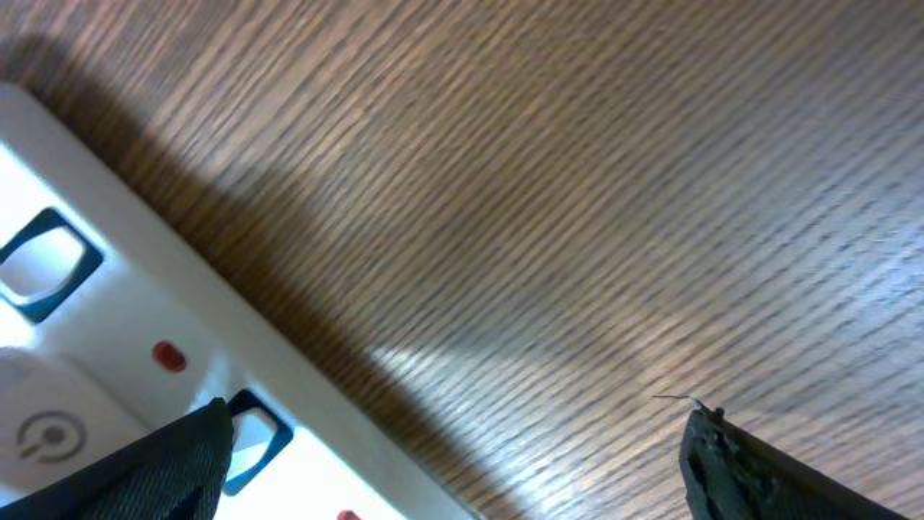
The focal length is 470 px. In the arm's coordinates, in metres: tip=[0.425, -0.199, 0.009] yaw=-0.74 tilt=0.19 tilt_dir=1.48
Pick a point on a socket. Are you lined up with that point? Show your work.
Socket: at (87, 390)
Where the gripper would land: (466, 380)
Gap right in the image ≈ -0.070 m
Gap up in the image ≈ 0.010 m (measured in the arm's xy plane; from this camera angle, the point appears below the landing spot)
Image right, in the arm's axes = (cos(yaw), sin(yaw)) = (cos(-0.74), sin(-0.74)) = (0.738, -0.674)
Image up, in the arm's axes = (-sin(yaw), cos(yaw)) = (0.674, 0.738)
Move = gap right × image right + gap up × image up = -0.070 × (0.738, -0.674) + 0.010 × (0.674, 0.738) = (-0.045, 0.055) m
Target = tip + move = (0.425, -0.199) + (-0.045, 0.055) = (0.380, -0.144) m
Length of the move = √((-0.045)² + 0.055²) = 0.071 m
Lined up (within 0.02 m)? 0.071 ≥ 0.02, so no
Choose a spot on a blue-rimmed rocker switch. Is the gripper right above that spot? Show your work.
Blue-rimmed rocker switch: at (42, 260)
Where the gripper would land: (466, 380)
Gap right in the image ≈ -0.086 m
Gap up in the image ≈ 0.033 m
Image right, in the arm's axes = (cos(yaw), sin(yaw)) = (cos(-0.74), sin(-0.74)) = (0.738, -0.674)
Image up, in the arm's axes = (-sin(yaw), cos(yaw)) = (0.674, 0.738)
Move = gap right × image right + gap up × image up = -0.086 × (0.738, -0.674) + 0.033 × (0.674, 0.738) = (-0.041, 0.082) m
Target = tip + move = (0.425, -0.199) + (-0.041, 0.082) = (0.384, -0.117) m
Length of the move = √((-0.041)² + 0.082²) = 0.092 m
Lined up (within 0.02 m)? 0.092 ≥ 0.02, so no
